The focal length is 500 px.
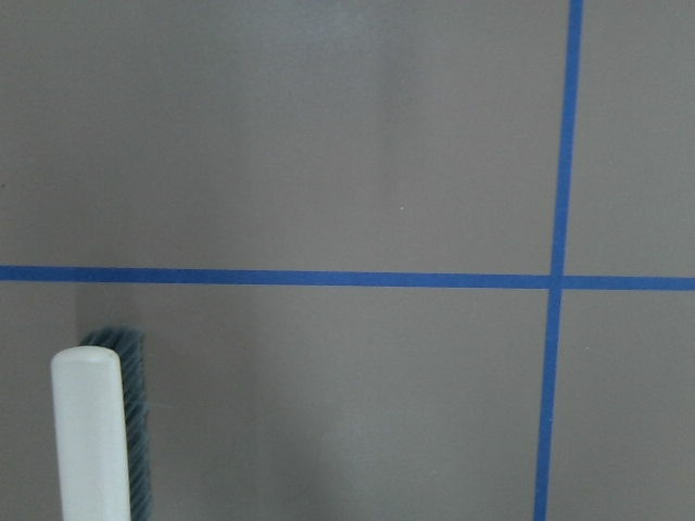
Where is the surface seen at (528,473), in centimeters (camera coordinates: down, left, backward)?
(16.4, -13.7, -38.3)

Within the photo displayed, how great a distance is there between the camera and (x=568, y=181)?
369 mm

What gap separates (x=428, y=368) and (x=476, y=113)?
0.19 meters

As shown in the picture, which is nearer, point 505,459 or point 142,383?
point 142,383

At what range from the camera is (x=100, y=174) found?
33.9 cm

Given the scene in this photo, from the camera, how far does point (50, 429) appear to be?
1.142ft

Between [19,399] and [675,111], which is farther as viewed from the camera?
[675,111]

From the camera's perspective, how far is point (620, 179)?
1.222 ft

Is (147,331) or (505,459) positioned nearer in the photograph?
(147,331)

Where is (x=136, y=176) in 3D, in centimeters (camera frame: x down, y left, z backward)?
(-5.6, 14.4, -34.1)

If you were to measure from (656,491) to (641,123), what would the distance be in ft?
0.94

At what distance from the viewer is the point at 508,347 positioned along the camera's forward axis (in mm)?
374

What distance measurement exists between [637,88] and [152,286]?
1.239 ft

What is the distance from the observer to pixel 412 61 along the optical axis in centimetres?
35.2

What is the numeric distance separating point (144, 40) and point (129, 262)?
0.15 meters

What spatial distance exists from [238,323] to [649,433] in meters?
0.33

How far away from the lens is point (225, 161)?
346 millimetres

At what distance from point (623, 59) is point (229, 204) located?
30.4 centimetres

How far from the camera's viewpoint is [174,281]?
348 millimetres

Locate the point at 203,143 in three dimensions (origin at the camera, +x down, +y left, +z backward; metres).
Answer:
(-0.079, 0.099, -0.343)

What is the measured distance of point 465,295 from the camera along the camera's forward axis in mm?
368
